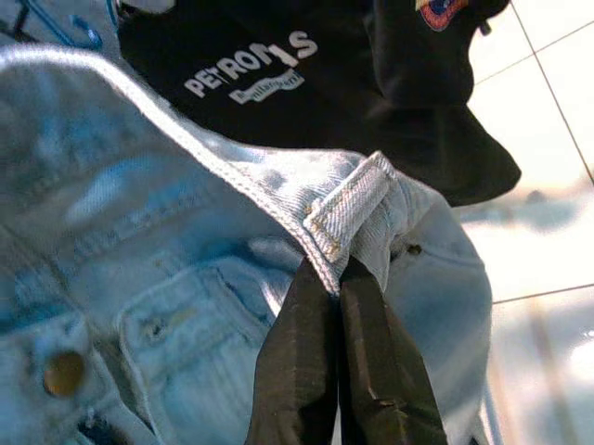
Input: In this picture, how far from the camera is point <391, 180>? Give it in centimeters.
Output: 11.4 cm
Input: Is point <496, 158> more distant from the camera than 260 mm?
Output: Yes
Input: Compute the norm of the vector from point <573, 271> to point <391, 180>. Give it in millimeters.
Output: 784 mm
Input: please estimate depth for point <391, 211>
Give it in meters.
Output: 0.115 m
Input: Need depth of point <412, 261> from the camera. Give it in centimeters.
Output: 13.8 cm
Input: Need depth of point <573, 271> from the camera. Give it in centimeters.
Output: 71.3 cm
